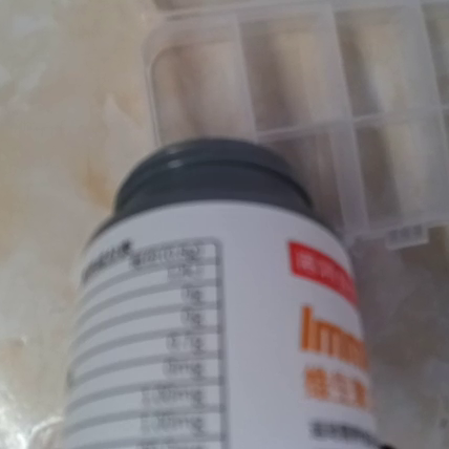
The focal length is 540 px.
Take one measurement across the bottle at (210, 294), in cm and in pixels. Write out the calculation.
Actual span ≈ 5.1 cm
Edges: (80, 294), (356, 294)
Apparent span = 356 - 80 = 276 px
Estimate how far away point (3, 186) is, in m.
0.148
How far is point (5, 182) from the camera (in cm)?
14.8
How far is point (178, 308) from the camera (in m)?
0.081
